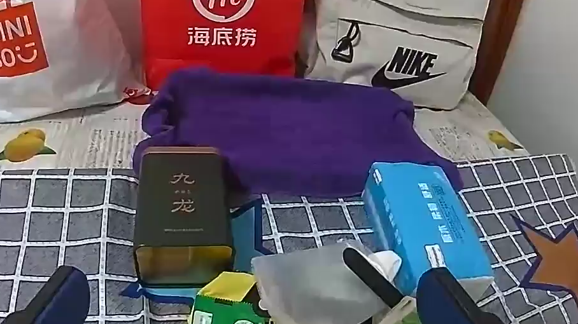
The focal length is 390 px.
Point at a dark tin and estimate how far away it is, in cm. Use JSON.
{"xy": [184, 213], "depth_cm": 31.3}
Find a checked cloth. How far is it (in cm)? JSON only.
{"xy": [6, 226], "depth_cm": 33.9}
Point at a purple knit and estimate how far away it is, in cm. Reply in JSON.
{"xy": [286, 131], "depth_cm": 52.2}
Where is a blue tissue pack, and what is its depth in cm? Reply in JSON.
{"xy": [426, 220], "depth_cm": 33.7}
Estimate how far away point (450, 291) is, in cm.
8.8
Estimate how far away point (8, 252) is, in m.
0.319
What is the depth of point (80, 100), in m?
0.485
